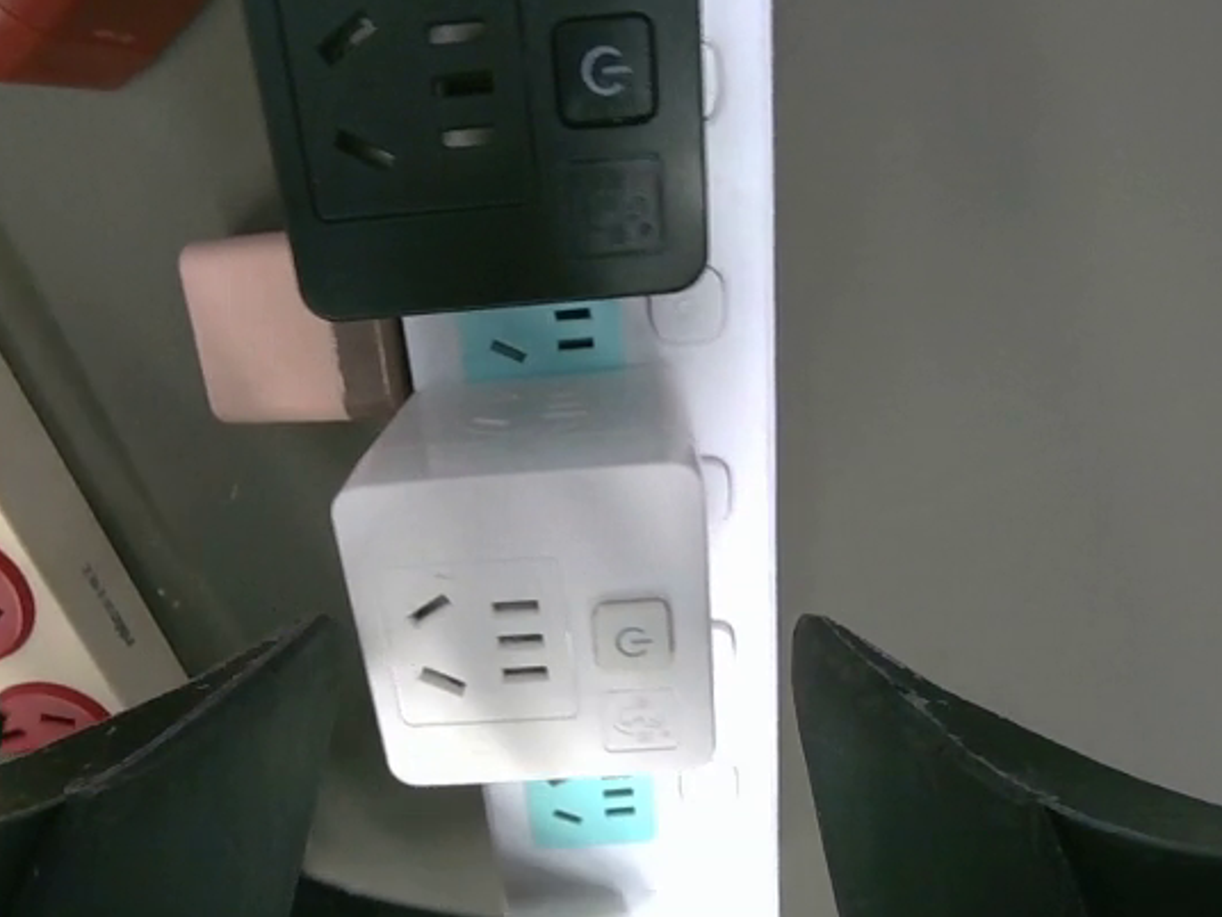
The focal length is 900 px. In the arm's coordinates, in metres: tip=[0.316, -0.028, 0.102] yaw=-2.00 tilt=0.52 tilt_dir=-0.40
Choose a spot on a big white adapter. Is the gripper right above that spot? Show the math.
Big white adapter: pixel (523, 518)
Spot straight below the gripper: (563, 630)
Offset right in the picture ≈ -0.007 m
Offset up in the picture ≈ 0.020 m
Picture right, in the arm's axes = (cos(yaw), sin(yaw)) = (cos(-2.00), sin(-2.00)) = (-0.416, -0.909)
Picture up, in the arm's axes = (-sin(yaw), cos(yaw)) = (0.909, -0.416)
Move = offset right · picture right + offset up · picture up = -0.007 · (-0.416, -0.909) + 0.020 · (0.909, -0.416) = (0.021, -0.002) m
Target = tip + move = (0.316, -0.028) + (0.021, -0.002) = (0.337, -0.030) m
Length of the move = √(0.021² + (-0.002)²) = 0.021 m
Lined up (within 0.02 m)? 0.021 ≥ 0.02, so no
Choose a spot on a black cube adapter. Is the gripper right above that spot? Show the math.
Black cube adapter: pixel (486, 115)
Spot straight below the gripper: (563, 630)
Offset right in the picture ≈ -0.010 m
Offset up in the picture ≈ 0.078 m
Picture right, in the arm's axes = (cos(yaw), sin(yaw)) = (cos(-2.00), sin(-2.00)) = (-0.416, -0.909)
Picture up, in the arm's axes = (-sin(yaw), cos(yaw)) = (0.909, -0.416)
Move = offset right · picture right + offset up · picture up = -0.010 · (-0.416, -0.909) + 0.078 · (0.909, -0.416) = (0.075, -0.023) m
Target = tip + move = (0.316, -0.028) + (0.075, -0.023) = (0.391, -0.051) m
Length of the move = √(0.075² + (-0.023)²) = 0.078 m
Lined up (within 0.02 m)? 0.078 ≥ 0.02, so no
